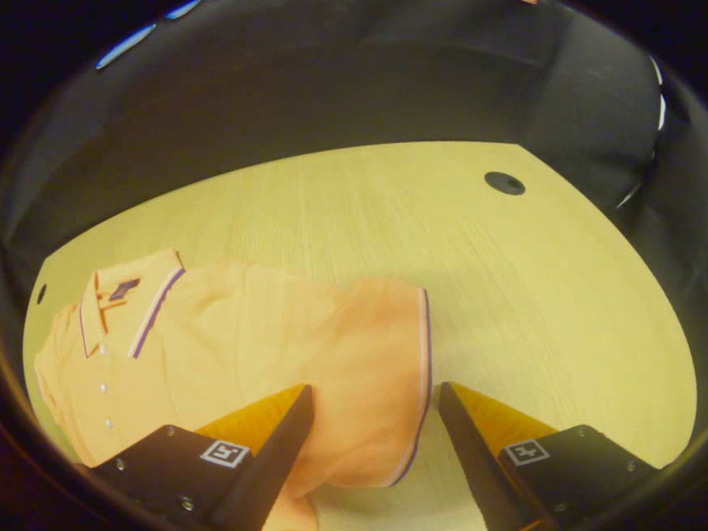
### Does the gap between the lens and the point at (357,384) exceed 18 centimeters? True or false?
False

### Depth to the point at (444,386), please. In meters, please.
0.127 meters

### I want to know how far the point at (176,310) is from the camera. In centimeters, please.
18.5 centimeters

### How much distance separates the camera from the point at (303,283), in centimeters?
19.6 centimeters

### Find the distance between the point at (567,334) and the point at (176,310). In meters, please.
0.311 meters

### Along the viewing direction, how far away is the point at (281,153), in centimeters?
35.6 centimeters

